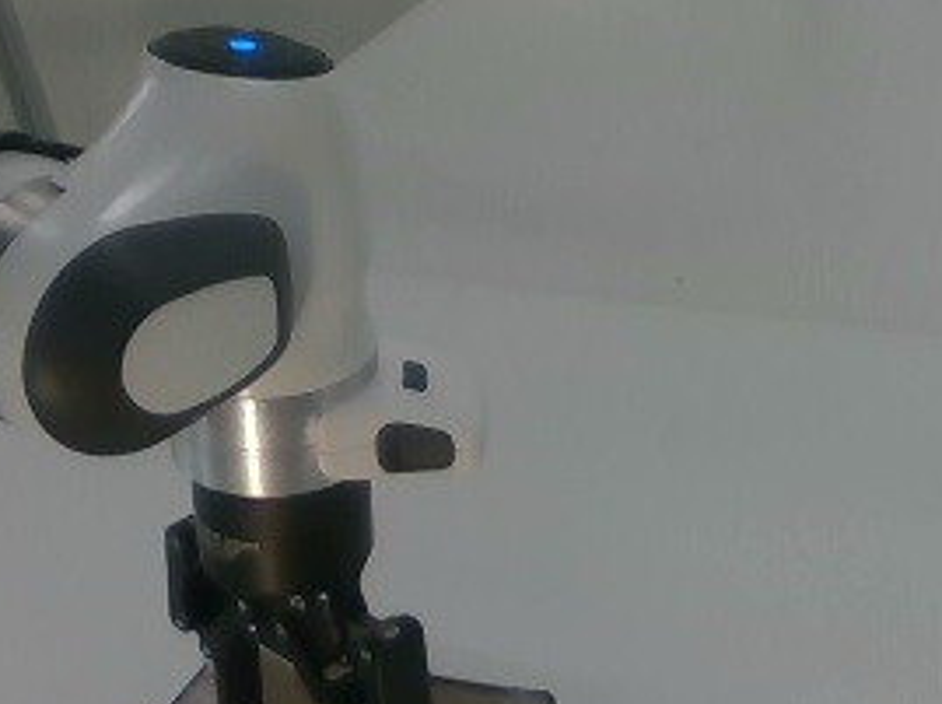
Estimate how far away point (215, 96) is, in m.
0.766
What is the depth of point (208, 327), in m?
0.757
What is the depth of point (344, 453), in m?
0.852
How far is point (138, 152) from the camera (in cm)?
75.8
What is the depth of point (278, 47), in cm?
79.6
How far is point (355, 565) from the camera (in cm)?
90.2
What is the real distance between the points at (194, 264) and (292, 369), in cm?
9.0
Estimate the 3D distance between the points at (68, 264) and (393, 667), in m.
0.247
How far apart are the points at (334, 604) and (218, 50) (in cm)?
24.5
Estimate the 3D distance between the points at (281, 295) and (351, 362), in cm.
6.6
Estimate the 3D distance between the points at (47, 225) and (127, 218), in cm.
2.8
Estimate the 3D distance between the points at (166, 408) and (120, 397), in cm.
2.0
